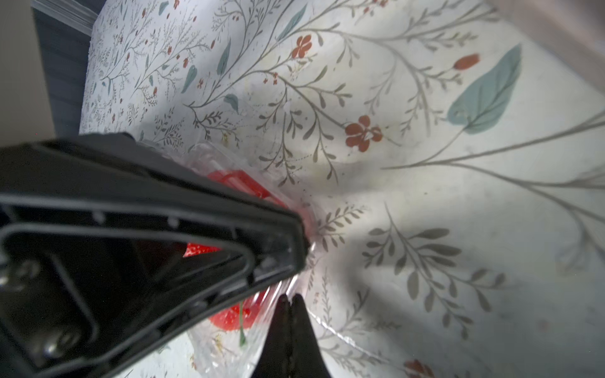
How far apart, point to point, are the spot at (x=361, y=250) and the spot at (x=319, y=113) in cm? Just the number. 7.8
Depth of the spot at (x=285, y=107) from the viewer in cm? Just the number. 14.8
How far off is the spot at (x=319, y=113) from whoever took this picture in cm? Just the number. 13.1
How distant is the spot at (x=285, y=107) from the spot at (x=124, y=126) in cm? Just the number. 33.5
How much distance separates the camera from the spot at (x=420, y=347) in cm? Just the number. 8.9
